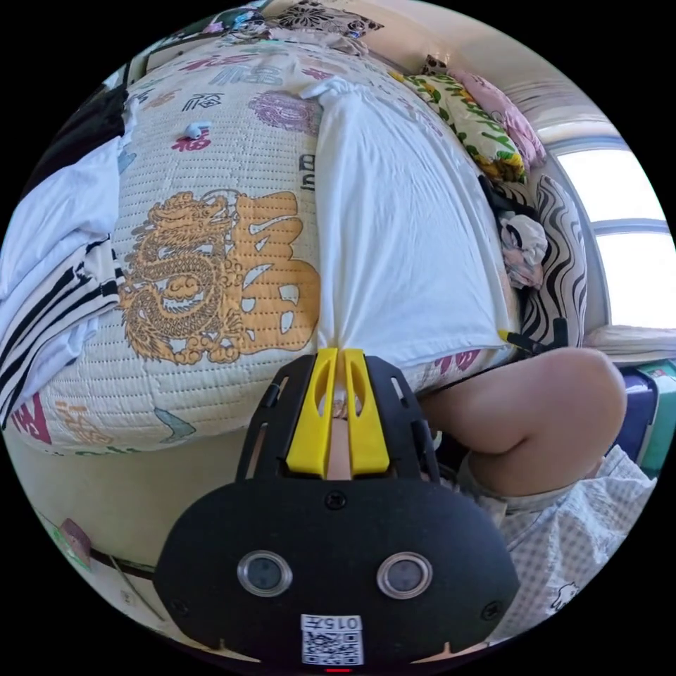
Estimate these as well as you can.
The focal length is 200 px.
Q: What's the distance from my viewpoint to the point at 214,212? Measure in m. Reply in plain English.
A: Somewhere near 0.126 m.
Q: What's the distance from my viewpoint to the point at 512,324? Measure in m. Reply in plain English.
A: Somewhere near 0.468 m.
Q: What's the distance from my viewpoint to the point at 235,215? Measure in m. Reply in plain English.
A: Somewhere near 0.136 m.
Q: What's the distance from my viewpoint to the point at 262,220? Measure in m. Reply in plain English.
A: Somewhere near 0.146 m.
Q: What's the distance from my viewpoint to the point at 411,256? Measure in m. Reply in plain English.
A: Somewhere near 0.228 m.
Q: What's the distance from my viewpoint to the point at 403,430? Measure in m. Reply in plain English.
A: Somewhere near 0.071 m.
Q: distance camera the point at 177,392
Measure in m. Reply in plain English.
A: Somewhere near 0.110 m.
Q: what is distance between the point at 411,256 and the point at 262,220
Measure in m. Reply in plain English.
A: ~0.179 m
